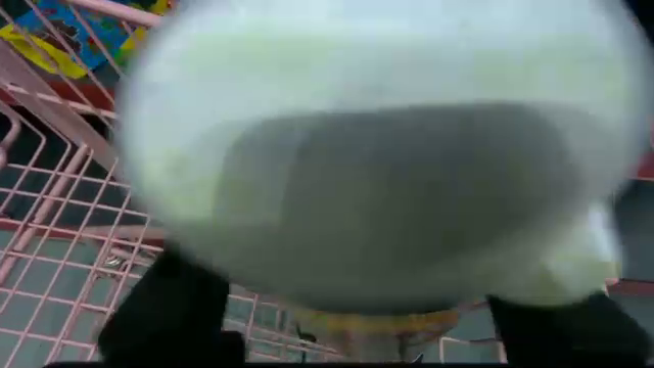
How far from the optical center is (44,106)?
0.849 feet
